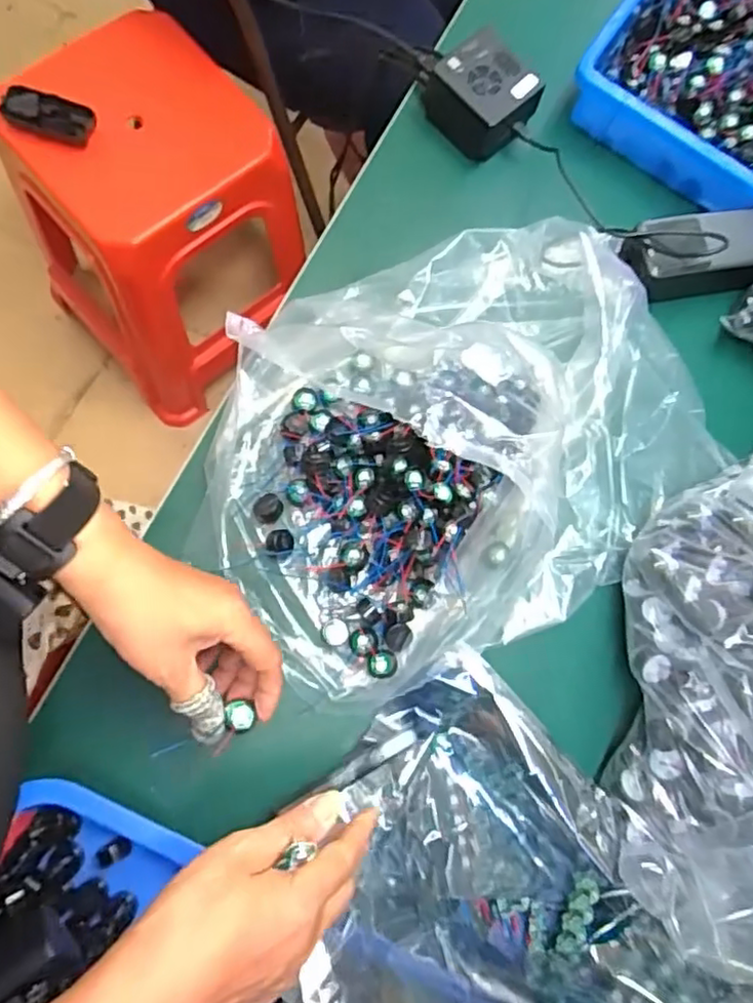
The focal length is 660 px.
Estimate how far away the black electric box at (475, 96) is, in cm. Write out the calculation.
Opposite edges: (515, 55), (440, 133)
Physical size ≈ 9.3 cm
Size in the image = sqrt((515 - 440)^2 + (133 - 55)^2) = 108 px
Distance = focal length * physical size / size in the image = 660 * 9.3 / 108 = 56.8 cm
